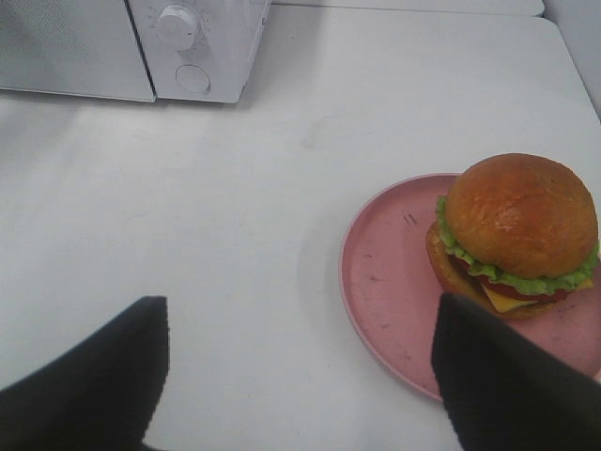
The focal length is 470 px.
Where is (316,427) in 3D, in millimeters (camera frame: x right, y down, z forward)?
(11, 148, 318)

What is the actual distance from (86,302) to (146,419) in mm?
307

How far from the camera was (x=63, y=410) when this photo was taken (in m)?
0.070

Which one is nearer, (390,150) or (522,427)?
(522,427)

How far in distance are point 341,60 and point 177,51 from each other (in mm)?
218

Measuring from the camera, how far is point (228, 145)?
0.495 meters

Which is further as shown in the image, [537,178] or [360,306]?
[360,306]

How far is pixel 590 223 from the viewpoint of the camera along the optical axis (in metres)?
0.289

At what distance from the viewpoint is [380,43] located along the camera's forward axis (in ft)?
2.027

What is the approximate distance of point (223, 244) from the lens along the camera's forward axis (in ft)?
1.359

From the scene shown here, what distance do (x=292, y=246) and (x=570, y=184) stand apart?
0.217 m

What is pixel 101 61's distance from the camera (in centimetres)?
48.5

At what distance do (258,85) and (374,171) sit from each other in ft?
0.614

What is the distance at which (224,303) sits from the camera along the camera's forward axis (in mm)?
378

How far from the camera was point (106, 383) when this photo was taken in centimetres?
8.5

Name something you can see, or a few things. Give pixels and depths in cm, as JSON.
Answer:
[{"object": "burger", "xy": [519, 221], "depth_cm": 28.8}, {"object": "pink plate", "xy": [385, 282], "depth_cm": 38.2}]

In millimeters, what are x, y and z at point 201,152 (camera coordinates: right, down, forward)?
(-103, -56, 488)
